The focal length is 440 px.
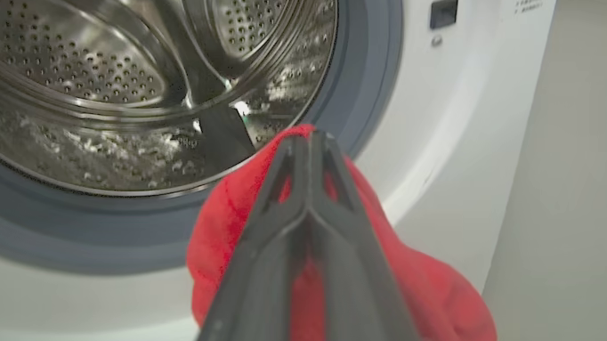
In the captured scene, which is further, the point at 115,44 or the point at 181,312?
the point at 115,44

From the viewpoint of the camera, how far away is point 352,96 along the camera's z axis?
34.6 centimetres

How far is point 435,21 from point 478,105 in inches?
3.41

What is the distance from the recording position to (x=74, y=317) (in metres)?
0.38

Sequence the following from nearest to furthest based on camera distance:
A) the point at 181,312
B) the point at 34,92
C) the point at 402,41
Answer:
the point at 402,41
the point at 181,312
the point at 34,92

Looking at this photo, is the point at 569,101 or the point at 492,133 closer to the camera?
the point at 492,133

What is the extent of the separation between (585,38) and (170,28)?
111.3 centimetres

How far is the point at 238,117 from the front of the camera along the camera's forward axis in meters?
0.68

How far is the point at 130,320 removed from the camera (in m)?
0.40

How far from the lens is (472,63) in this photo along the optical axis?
347 millimetres

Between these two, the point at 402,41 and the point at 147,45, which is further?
the point at 147,45

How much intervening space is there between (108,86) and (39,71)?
9.2 cm

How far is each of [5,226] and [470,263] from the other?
473 mm

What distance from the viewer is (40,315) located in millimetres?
362

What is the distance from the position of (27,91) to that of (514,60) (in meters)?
0.62

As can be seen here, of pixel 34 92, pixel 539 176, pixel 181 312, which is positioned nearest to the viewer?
pixel 181 312

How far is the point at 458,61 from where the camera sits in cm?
34.8

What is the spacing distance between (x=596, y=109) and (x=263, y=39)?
757 millimetres

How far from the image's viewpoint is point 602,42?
44.43 inches

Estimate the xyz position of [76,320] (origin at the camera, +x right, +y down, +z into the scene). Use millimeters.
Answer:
(-188, 124, 380)

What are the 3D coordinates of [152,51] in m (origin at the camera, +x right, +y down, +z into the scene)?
(-0.227, -0.178, 0.646)

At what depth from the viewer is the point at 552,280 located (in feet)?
2.20

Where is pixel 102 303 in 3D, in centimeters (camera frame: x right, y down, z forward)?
(-16.7, 10.9, 38.1)
